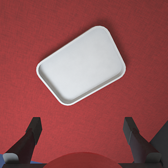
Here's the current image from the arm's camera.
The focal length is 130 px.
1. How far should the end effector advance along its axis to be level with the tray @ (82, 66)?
Approx. 21.0cm.
